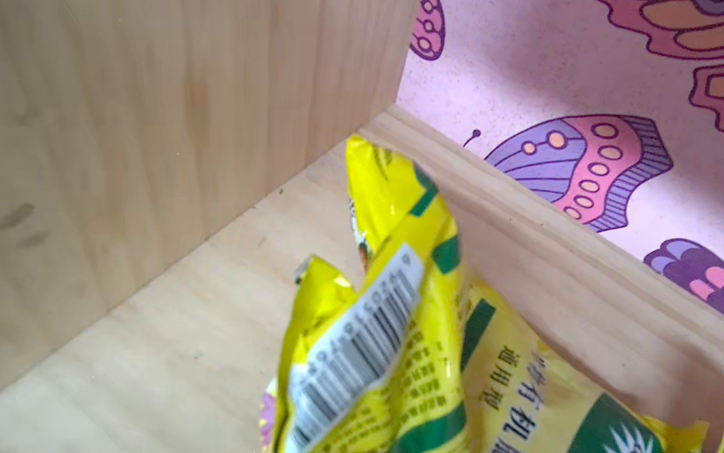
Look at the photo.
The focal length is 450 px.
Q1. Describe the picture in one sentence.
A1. Shiny yellow and green packets, one showing a barcode and another printed with Chinese characters, lie in a pale wooden corner beside a pink and purple butterfly-patterned surface.

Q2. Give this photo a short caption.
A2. Yellow packets in a corner

Q3. Depth reading at the spot at 683,38? In inches, please. Format: JSON
A3. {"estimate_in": 10.5}

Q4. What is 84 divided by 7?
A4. It's 12

Q5. At what distance from the camera does the crumpled yellow fertilizer bag seen at 373,364 appear? In inches, please. Format: JSON
A5. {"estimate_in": 2.9}

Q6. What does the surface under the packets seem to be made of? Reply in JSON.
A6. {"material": "wood"}

